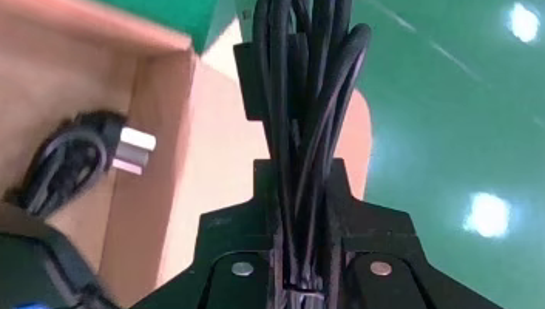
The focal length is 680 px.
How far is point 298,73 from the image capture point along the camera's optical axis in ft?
0.473

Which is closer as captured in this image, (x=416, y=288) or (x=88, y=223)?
(x=416, y=288)

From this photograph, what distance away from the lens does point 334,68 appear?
5.48 inches

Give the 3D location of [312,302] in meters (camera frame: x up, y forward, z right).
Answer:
(-0.031, 0.140, 0.008)

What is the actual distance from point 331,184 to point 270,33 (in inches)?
1.34

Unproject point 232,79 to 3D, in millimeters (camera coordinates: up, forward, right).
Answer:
(44, 397, -24)

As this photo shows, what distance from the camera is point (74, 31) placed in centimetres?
34.8

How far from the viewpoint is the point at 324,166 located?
0.460 ft

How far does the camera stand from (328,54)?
0.472ft

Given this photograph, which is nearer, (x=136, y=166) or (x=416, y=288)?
(x=416, y=288)

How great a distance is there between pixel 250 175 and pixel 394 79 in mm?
982

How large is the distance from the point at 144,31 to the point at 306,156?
222 millimetres

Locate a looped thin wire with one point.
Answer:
[303,50]

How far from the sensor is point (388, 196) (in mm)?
1350

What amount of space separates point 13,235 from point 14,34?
0.332 ft

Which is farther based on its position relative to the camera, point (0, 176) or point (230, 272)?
point (0, 176)

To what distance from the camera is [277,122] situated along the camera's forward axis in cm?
14.1

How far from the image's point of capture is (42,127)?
351 mm
